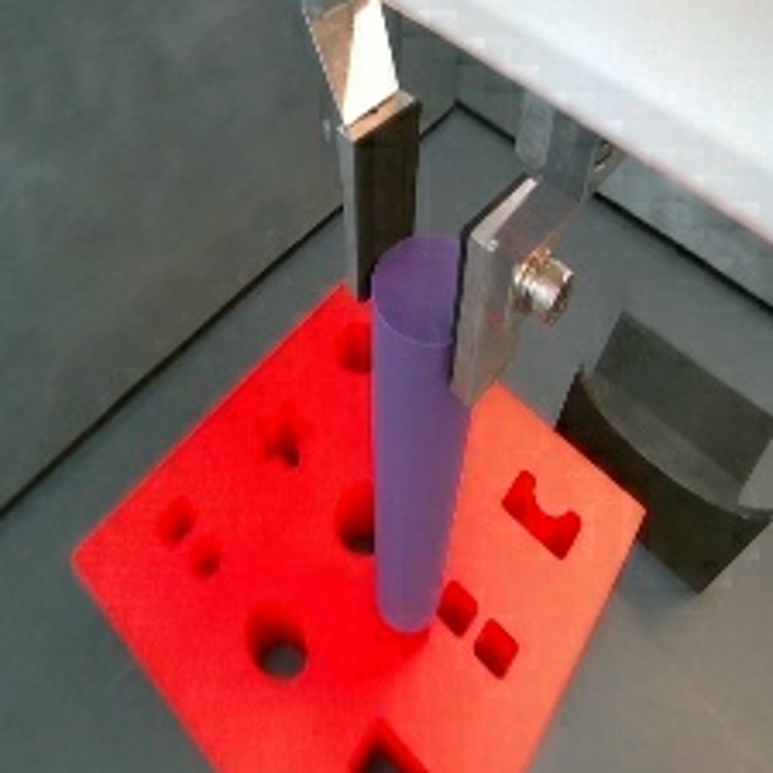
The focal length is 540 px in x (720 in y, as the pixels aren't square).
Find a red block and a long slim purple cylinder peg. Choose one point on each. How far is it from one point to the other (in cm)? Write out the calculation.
Red block: pixel (238, 575), depth ≈ 28.1 cm
Long slim purple cylinder peg: pixel (420, 427), depth ≈ 17.2 cm
Difference in the image plane ≈ 10.7 cm
Depth difference = 28.1 − 17.2 = 10.9 cm
Straight-line distance = √(difference in the image plane² + depth difference²) = √(10.7² + 10.9²) = 15.3 cm
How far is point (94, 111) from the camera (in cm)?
36.1
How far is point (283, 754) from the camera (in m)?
0.245
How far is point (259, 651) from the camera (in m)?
0.303
